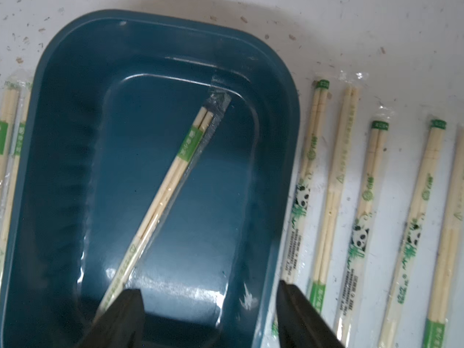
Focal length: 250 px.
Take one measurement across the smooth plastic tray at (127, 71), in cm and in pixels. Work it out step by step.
Real span ≈ 17.2 cm
Edge pixels: (16, 190), (281, 231)
Span in the image = √((281 − 16)² + (231 − 190)²) = 268 px
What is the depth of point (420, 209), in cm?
20.4
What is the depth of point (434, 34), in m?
0.204
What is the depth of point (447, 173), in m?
0.204
